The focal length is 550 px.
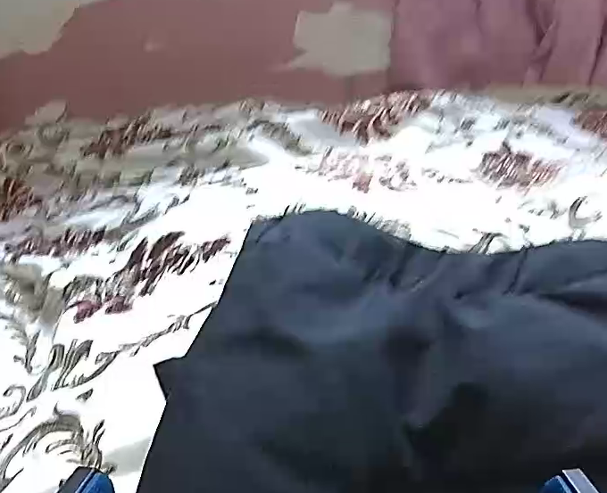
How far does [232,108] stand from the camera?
39.24 inches

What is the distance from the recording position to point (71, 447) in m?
0.257

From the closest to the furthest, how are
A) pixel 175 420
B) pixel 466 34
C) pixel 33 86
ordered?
1. pixel 175 420
2. pixel 466 34
3. pixel 33 86

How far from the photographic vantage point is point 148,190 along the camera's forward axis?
2.780ft

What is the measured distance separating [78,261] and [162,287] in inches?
9.05

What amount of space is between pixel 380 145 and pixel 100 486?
814 mm

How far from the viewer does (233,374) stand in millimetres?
178

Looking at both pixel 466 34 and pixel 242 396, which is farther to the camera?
pixel 466 34

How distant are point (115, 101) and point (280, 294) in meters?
1.177

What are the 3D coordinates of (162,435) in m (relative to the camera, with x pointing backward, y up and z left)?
(-0.167, -0.060, 0.047)

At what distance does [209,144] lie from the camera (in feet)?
3.006

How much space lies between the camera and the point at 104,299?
0.456 meters

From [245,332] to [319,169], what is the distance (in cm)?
43.5

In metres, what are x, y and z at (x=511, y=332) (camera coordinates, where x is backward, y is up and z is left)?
(-0.187, -0.030, -0.075)

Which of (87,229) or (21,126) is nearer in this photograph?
(87,229)

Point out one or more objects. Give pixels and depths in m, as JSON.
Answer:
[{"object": "floral bedspread", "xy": [26, 326], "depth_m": 0.529}]

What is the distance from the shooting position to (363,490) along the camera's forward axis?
0.490 ft

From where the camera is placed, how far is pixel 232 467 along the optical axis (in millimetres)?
152
